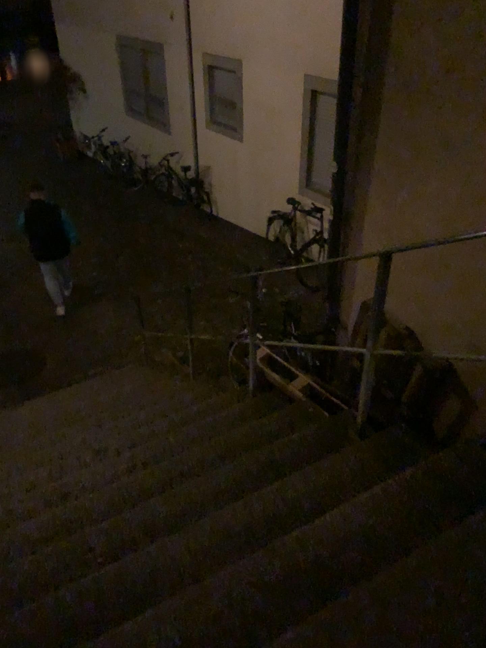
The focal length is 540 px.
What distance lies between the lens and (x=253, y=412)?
3102 millimetres

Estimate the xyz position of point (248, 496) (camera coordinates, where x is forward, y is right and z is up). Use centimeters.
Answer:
(204, 2, -67)

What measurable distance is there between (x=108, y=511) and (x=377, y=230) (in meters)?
2.64

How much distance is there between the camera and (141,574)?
173 centimetres

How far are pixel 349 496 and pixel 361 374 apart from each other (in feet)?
1.68

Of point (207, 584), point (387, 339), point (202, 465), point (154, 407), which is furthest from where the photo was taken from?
point (387, 339)

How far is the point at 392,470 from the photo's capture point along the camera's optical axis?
2035 millimetres

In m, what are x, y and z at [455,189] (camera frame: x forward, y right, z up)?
(3.24, 1.28, 0.76)

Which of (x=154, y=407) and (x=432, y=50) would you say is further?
(x=154, y=407)

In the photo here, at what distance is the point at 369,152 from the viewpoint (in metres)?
3.72

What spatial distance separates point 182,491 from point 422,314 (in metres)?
2.29

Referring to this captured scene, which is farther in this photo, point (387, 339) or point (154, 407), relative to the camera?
point (387, 339)

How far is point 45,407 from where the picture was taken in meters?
4.61

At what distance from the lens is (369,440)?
87.4 inches

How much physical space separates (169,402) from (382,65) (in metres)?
2.64

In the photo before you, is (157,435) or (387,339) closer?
(157,435)

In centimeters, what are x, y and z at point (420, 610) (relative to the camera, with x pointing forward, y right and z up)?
(128, 42, -69)

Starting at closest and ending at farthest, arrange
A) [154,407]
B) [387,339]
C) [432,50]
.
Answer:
[432,50] → [154,407] → [387,339]

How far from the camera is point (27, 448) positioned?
3.60m

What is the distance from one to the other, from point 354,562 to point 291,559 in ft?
0.59

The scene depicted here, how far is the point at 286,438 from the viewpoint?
8.22 ft

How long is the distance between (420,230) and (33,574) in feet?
9.60

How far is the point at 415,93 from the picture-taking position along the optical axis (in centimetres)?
329
